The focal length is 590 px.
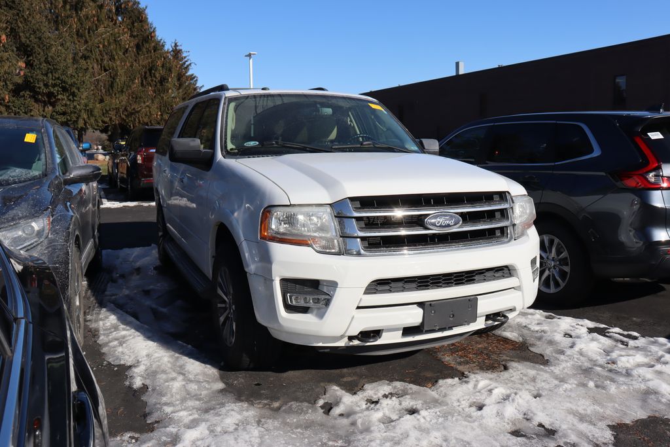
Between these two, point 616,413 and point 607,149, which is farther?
point 607,149

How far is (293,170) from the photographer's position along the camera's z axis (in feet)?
12.3

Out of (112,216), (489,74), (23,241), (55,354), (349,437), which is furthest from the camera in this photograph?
(489,74)

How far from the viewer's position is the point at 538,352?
4.23 m

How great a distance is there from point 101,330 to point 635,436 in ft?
12.4

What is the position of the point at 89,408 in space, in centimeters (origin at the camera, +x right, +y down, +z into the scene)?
(-72, 54, 173)

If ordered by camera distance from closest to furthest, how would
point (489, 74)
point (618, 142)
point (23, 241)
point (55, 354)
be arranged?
point (55, 354), point (23, 241), point (618, 142), point (489, 74)

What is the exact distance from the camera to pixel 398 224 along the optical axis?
3381 millimetres

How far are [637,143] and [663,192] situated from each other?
17.7 inches

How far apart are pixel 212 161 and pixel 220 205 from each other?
0.55 m

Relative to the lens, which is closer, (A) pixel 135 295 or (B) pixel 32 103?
(A) pixel 135 295

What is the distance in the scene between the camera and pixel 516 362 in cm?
406

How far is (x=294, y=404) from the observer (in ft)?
11.3

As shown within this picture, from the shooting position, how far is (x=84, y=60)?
2336 cm

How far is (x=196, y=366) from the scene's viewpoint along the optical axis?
3916mm

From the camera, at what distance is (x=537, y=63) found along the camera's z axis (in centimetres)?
2880

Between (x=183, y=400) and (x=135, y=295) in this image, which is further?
(x=135, y=295)

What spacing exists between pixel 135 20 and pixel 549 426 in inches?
1174

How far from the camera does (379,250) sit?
10.9 feet

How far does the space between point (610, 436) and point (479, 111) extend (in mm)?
30693

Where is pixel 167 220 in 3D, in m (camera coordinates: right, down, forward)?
(-1.78, -0.03, 6.31)

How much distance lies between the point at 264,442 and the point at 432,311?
1144 mm

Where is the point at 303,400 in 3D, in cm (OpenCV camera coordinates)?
(-18, 104, 349)
